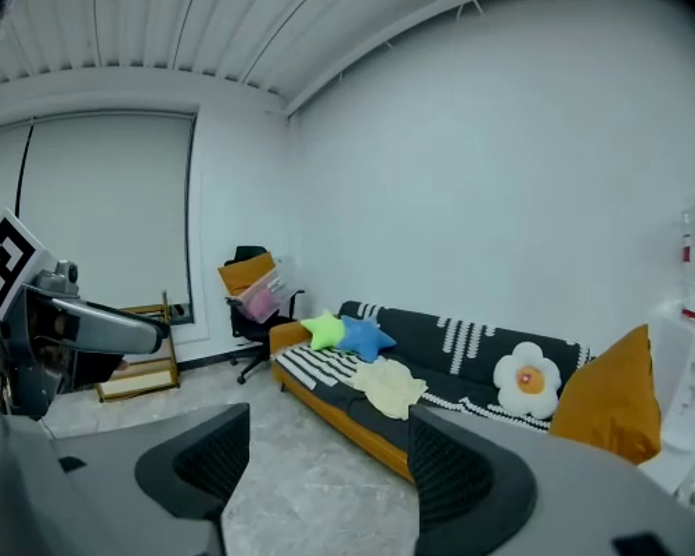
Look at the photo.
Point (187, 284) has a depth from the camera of 1.55 m.
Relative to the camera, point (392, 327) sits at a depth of 1.31 m.
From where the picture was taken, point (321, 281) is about 1.91 m away.
